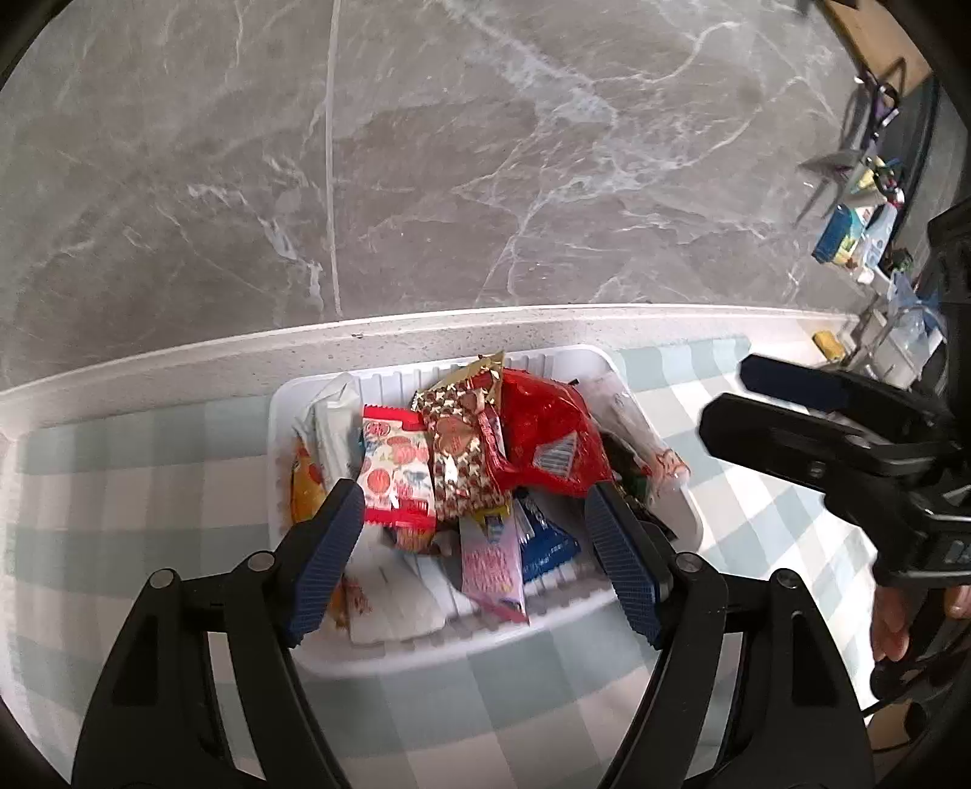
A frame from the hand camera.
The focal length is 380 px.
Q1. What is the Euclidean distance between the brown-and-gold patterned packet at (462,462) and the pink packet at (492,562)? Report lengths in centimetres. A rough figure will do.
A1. 5

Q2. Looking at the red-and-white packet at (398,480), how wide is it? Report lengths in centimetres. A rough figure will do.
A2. 3

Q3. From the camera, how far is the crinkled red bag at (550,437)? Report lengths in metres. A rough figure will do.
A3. 0.21

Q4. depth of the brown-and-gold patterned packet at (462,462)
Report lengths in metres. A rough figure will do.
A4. 0.19

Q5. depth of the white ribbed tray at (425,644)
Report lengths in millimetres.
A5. 165

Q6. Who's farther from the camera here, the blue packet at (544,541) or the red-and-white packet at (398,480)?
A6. blue packet

